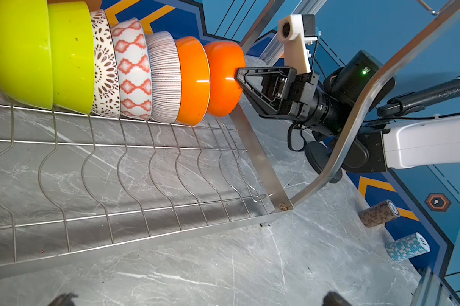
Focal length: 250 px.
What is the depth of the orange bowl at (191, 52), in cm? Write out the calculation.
Real size: about 3.6 cm
Opposite edges: (182, 80), (210, 80)
Size in the image = 210 - 182 = 28 px
Distance from the camera = focal length * real size / size in the image = 250 * 3.6 / 28 = 32.1 cm
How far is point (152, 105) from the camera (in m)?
0.319
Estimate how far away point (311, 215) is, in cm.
51.1
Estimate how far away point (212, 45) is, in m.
0.378
